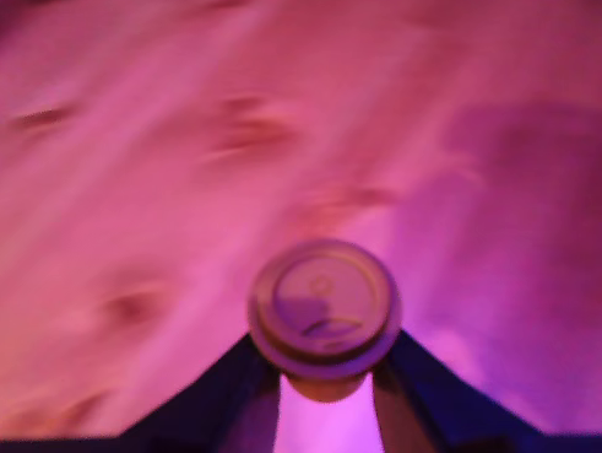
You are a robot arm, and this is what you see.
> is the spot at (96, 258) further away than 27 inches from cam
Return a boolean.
False
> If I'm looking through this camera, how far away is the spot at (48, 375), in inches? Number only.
10.5
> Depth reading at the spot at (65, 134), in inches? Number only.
13.6
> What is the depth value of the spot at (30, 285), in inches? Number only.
11.5
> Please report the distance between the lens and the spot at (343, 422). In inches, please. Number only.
10.0
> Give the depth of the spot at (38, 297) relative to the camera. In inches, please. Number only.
11.3
